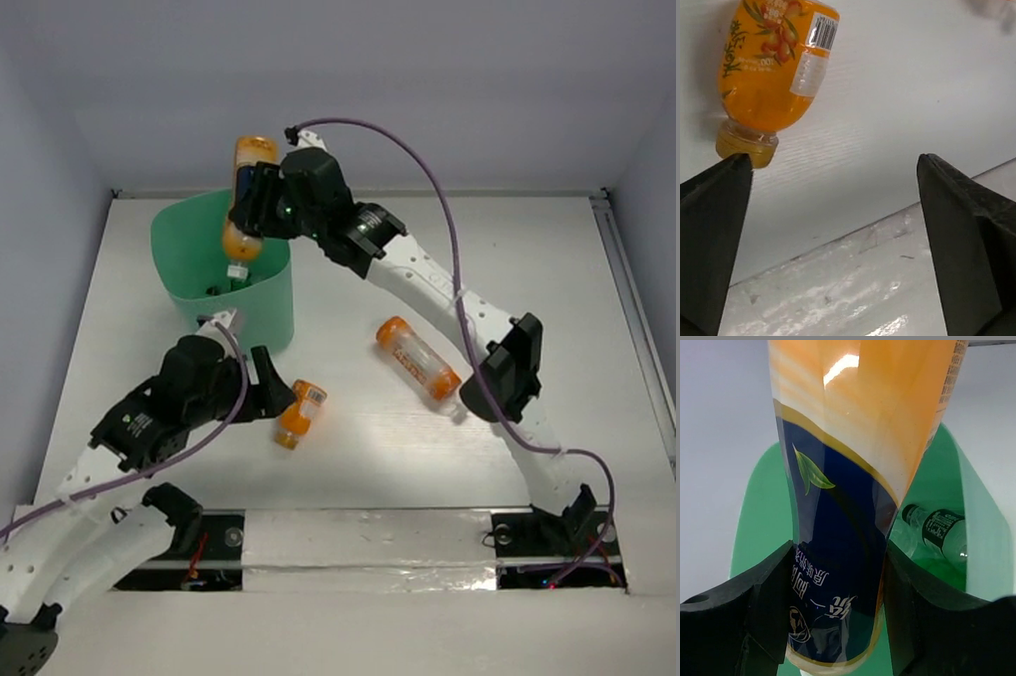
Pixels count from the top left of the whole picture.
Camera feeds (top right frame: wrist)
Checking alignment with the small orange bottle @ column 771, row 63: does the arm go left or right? It's left for the small orange bottle @ column 771, row 63.
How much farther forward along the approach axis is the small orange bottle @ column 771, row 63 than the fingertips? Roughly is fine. Estimated 0.09 m.
